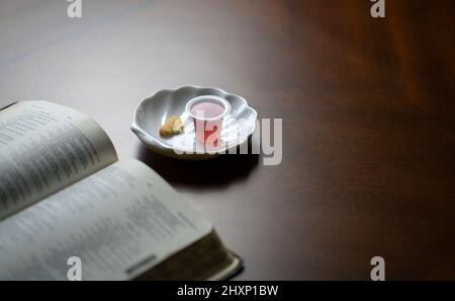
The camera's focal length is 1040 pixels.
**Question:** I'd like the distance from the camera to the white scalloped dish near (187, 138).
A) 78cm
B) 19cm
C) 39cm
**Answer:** A

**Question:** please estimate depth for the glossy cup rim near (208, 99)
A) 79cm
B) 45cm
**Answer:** A

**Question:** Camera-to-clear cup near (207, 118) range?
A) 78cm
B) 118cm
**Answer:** A

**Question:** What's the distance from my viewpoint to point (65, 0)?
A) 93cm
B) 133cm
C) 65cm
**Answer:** A

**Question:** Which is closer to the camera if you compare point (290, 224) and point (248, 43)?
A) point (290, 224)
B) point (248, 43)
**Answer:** A

